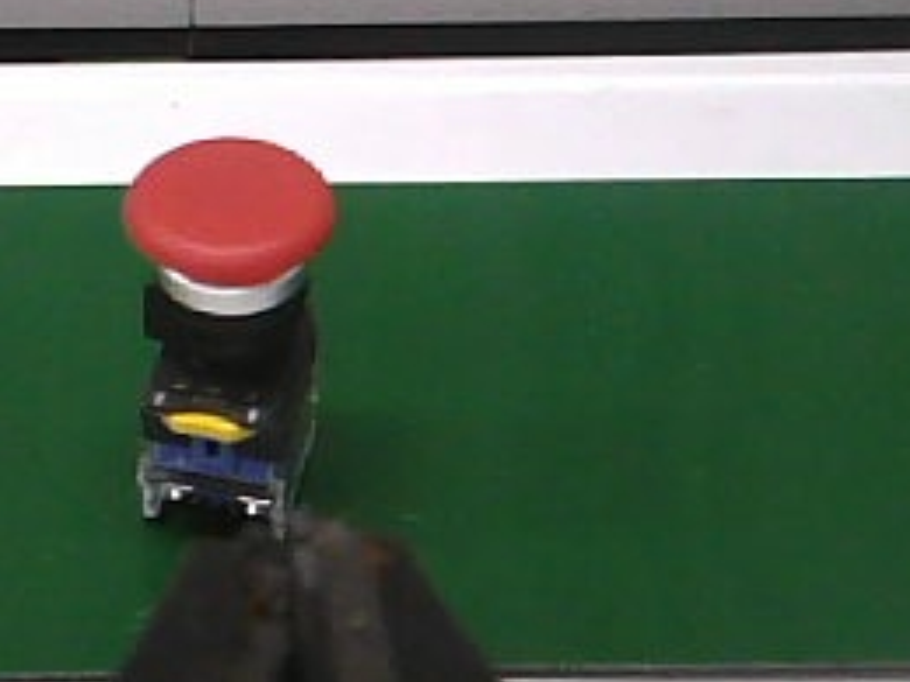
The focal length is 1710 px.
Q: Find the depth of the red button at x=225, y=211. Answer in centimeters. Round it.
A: 31 centimeters
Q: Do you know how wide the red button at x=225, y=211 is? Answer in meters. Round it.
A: 0.04 meters
